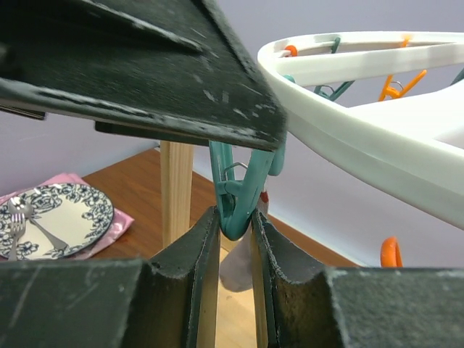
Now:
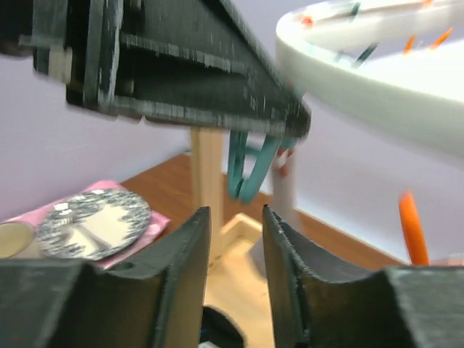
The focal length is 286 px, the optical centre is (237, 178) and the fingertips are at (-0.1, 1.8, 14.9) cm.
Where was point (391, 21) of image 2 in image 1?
[371, 58]
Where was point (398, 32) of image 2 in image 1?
[378, 70]
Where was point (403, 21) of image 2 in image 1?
[383, 59]
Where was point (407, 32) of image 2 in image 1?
[386, 71]
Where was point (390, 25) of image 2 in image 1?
[370, 62]
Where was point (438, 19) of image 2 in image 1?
[418, 60]
